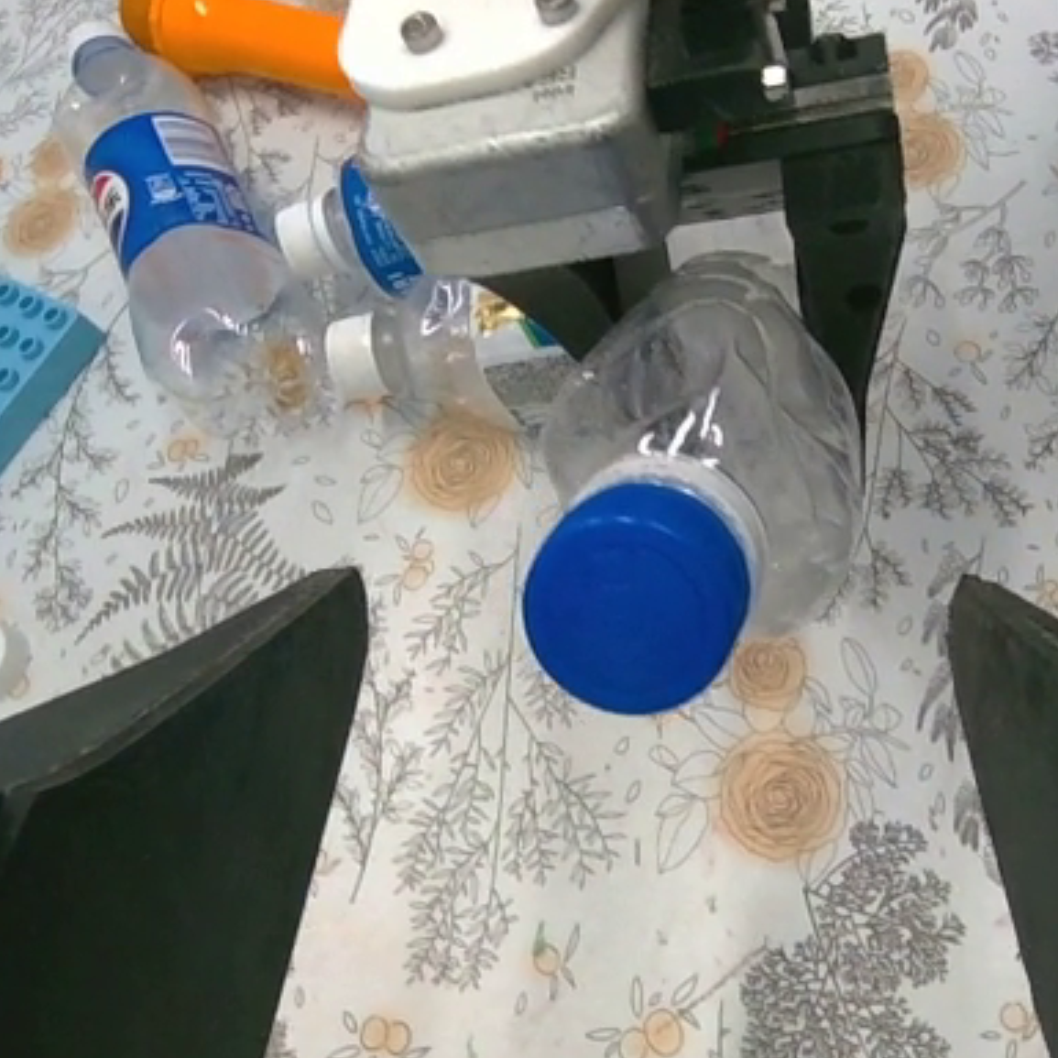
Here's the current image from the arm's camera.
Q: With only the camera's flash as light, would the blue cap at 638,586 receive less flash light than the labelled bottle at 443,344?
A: No
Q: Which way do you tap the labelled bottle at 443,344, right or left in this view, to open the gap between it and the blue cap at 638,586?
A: Left
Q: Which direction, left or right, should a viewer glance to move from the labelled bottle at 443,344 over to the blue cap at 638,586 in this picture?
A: Right
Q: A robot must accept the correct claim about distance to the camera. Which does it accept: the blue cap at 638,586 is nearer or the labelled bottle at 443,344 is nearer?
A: The blue cap is nearer
